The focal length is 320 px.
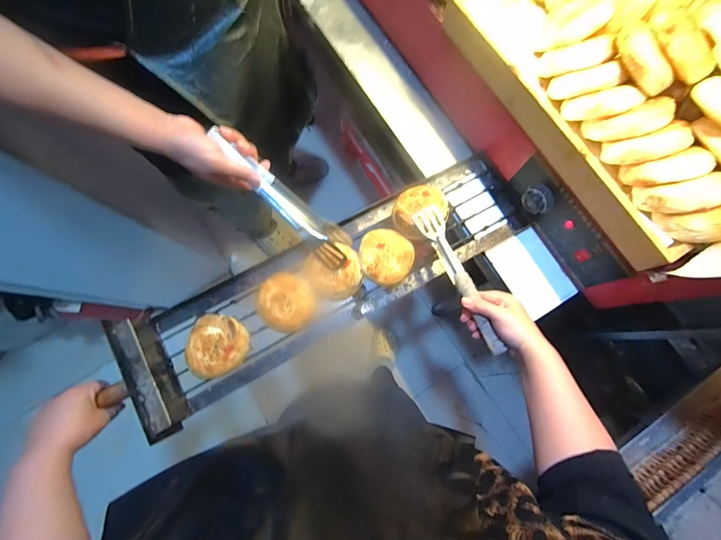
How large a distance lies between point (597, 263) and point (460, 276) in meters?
0.242

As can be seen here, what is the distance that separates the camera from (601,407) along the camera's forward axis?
4.032 ft

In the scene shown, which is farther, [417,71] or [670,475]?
[417,71]

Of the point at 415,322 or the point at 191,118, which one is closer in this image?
the point at 191,118

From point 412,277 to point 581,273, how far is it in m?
0.300

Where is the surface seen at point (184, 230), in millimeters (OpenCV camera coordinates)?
(-613, -139, 1121)

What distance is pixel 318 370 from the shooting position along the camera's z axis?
1.349 m

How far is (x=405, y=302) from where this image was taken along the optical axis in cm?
138.8

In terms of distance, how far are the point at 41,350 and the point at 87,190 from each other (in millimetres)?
1133

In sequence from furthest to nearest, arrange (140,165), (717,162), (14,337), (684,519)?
(14,337), (140,165), (684,519), (717,162)

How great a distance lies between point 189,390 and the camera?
1.780 ft

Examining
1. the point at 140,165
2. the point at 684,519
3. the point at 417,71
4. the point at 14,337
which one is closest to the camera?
the point at 684,519

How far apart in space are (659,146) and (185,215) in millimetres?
1184

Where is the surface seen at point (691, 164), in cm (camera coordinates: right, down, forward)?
(43.1, -13.7, 41.8)

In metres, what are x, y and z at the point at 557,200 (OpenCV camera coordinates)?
(0.332, -0.116, 0.542)

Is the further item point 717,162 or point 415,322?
point 415,322

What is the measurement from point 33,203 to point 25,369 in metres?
1.250

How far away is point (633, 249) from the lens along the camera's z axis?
0.455 m

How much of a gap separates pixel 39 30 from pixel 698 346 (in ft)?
4.992

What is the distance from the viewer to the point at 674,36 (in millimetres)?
397

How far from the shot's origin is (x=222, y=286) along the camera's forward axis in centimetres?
57.6

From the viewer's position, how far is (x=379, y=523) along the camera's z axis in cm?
21.1

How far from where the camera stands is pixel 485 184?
2.122 ft
